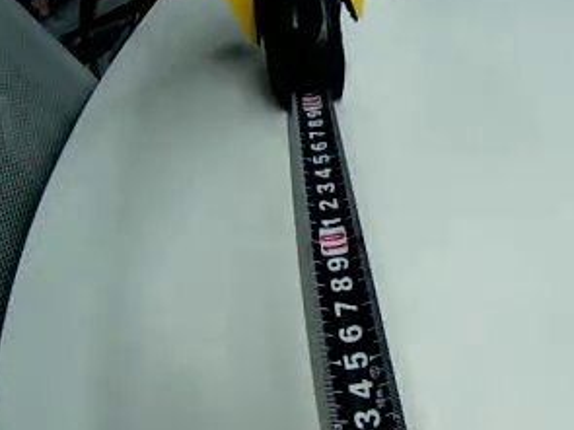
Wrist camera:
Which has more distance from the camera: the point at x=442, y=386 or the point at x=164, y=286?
point at x=164, y=286
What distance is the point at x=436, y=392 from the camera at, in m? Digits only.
0.127
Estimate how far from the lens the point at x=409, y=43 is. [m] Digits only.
0.285
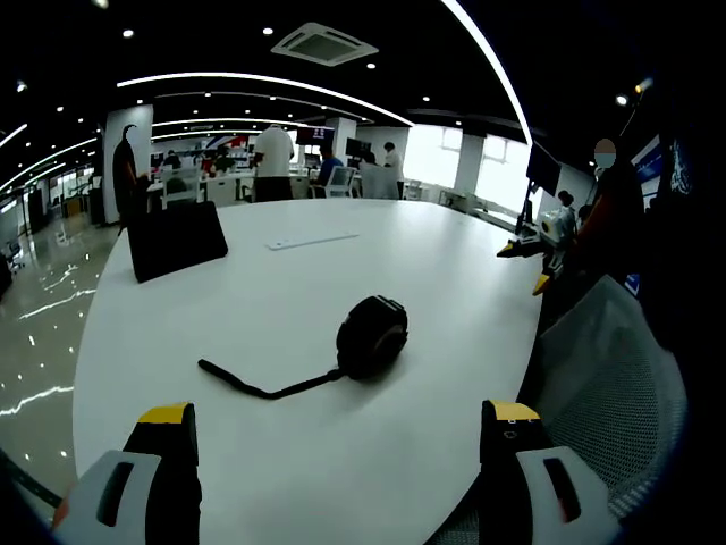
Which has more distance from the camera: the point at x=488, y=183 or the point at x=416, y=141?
point at x=416, y=141
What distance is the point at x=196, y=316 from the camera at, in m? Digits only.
0.312
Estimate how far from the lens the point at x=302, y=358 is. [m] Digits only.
0.283
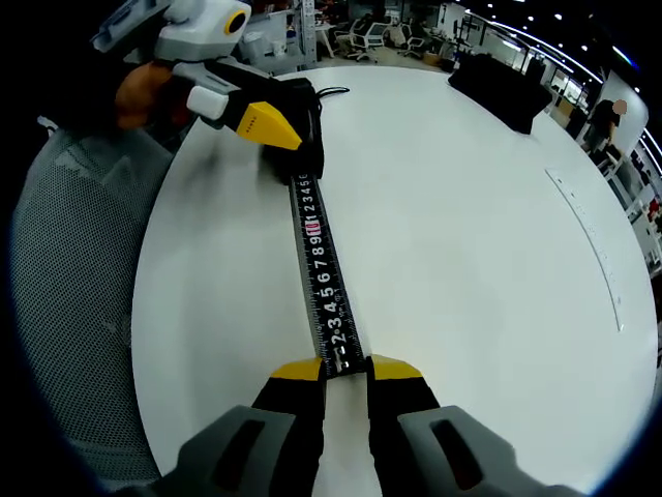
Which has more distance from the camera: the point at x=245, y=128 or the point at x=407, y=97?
point at x=407, y=97
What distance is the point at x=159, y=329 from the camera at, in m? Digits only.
0.132
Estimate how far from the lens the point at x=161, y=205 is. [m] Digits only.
0.198
